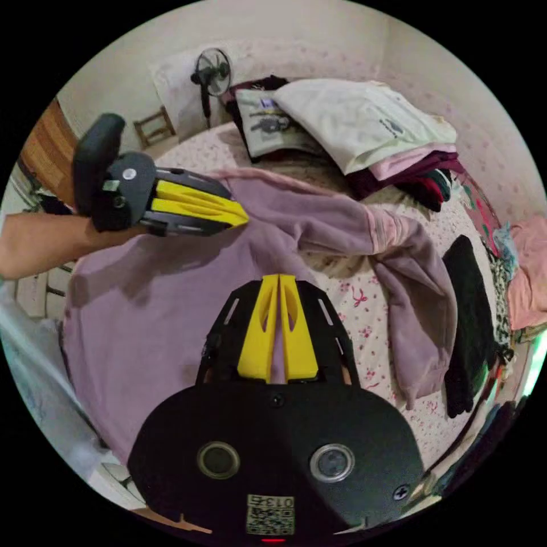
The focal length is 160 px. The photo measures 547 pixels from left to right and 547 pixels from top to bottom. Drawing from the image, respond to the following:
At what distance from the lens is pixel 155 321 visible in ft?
0.59

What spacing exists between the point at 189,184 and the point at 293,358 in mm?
167

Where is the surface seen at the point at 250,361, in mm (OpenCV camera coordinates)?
(-10, 35, 63)

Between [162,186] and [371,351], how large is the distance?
30.1 cm

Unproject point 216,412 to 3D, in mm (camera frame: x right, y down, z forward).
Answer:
(-20, 45, 40)

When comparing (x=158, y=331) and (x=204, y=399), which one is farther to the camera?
(x=158, y=331)

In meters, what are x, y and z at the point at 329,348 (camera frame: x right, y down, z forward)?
(0.025, 0.032, 0.067)

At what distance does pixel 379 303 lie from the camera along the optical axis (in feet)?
0.64

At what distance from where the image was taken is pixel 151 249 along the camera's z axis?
20.7 centimetres

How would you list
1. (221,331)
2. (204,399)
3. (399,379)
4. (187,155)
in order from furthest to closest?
(187,155) → (399,379) → (221,331) → (204,399)

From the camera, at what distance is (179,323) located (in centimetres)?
18.1

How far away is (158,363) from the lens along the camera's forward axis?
0.16 meters

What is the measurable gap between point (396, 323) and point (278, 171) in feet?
1.06

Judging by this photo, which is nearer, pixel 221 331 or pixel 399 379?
pixel 221 331

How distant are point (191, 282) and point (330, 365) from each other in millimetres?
196

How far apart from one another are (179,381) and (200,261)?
16.3cm

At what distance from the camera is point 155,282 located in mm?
195

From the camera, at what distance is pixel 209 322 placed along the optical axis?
183 millimetres

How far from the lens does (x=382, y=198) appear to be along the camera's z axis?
10.01 inches

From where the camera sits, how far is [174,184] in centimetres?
11.6

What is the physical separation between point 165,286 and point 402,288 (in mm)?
333

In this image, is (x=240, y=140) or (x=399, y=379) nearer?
(x=399, y=379)

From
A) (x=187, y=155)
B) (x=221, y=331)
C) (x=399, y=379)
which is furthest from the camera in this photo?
(x=187, y=155)
